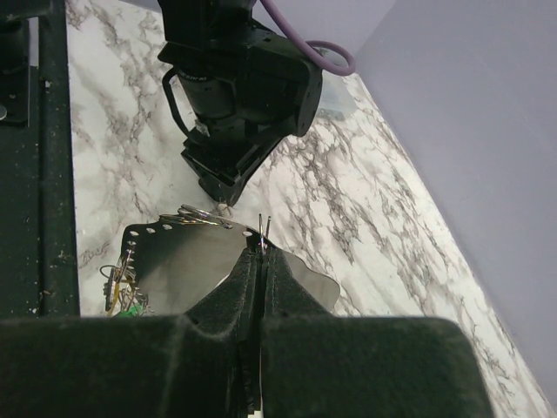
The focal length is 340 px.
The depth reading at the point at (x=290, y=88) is 0.271 m.
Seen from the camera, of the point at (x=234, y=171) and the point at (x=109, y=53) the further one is the point at (x=109, y=53).
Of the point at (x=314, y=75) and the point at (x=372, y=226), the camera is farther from the point at (x=372, y=226).
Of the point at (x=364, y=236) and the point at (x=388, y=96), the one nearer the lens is the point at (x=364, y=236).
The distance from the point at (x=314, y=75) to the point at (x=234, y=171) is 0.142 m.
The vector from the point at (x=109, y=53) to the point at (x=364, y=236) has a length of 0.509 m.
